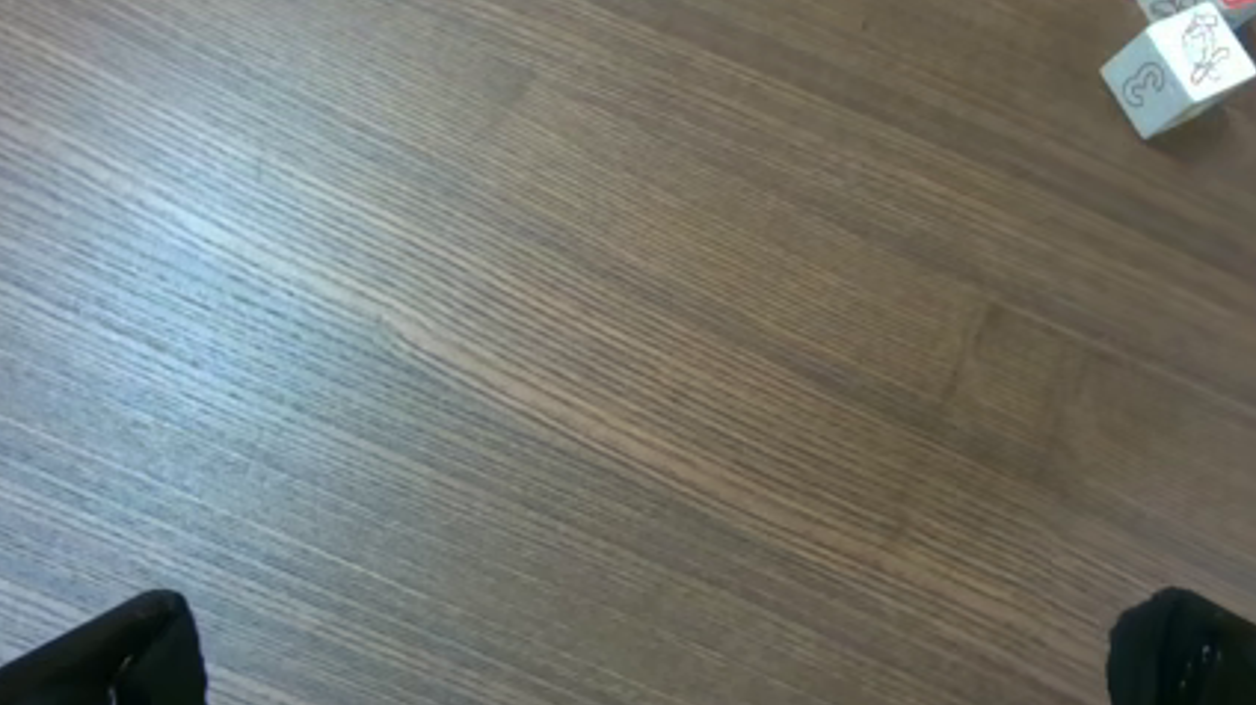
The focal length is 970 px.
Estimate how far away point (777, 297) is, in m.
0.30
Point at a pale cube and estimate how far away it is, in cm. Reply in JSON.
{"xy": [1183, 63], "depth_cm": 31.3}
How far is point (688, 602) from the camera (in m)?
0.27
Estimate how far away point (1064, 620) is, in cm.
28.2
